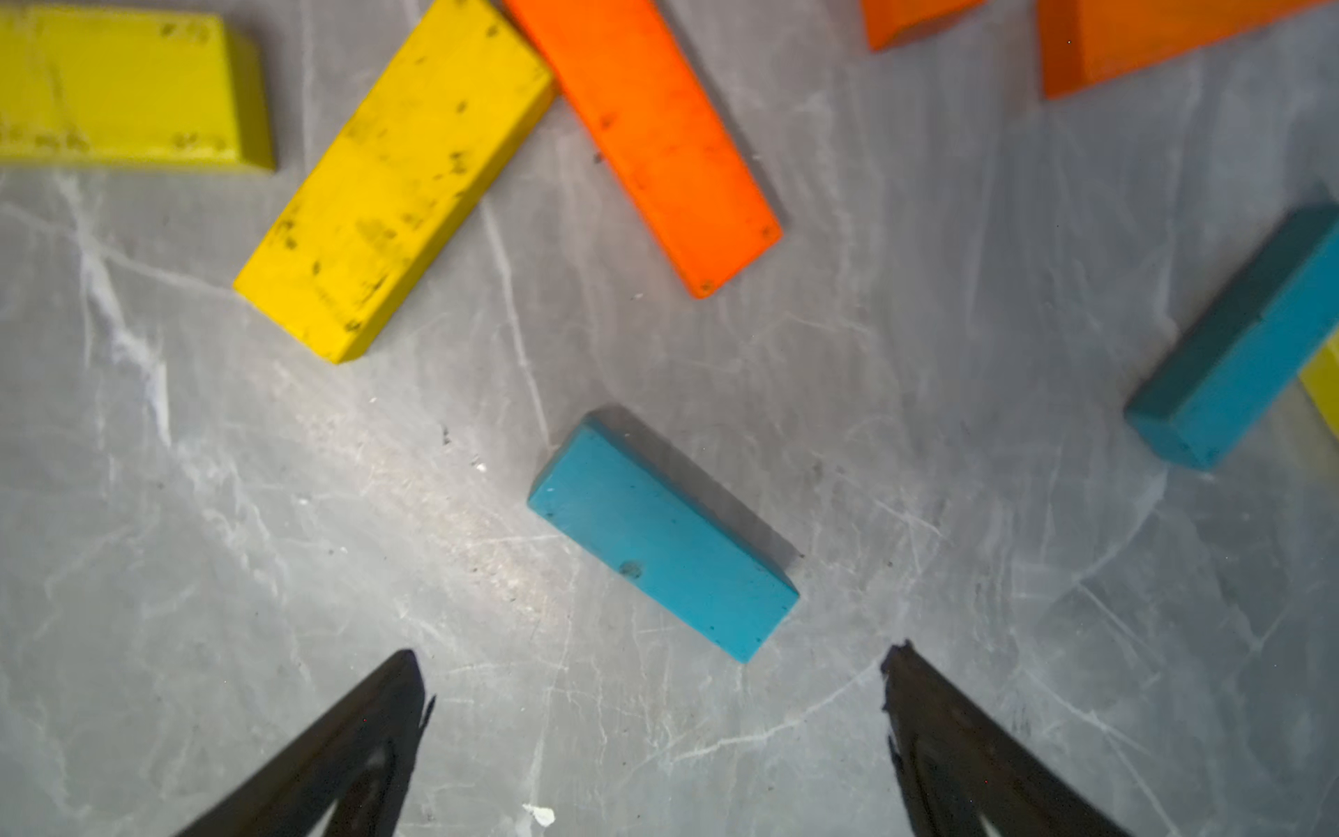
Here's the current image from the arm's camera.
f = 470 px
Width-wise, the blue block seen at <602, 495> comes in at 3.0 centimetres.
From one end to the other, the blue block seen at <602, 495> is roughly 9.0 centimetres.
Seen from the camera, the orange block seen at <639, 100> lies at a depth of 12.2 centimetres.
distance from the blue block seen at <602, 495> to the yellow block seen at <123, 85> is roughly 14.4 centimetres
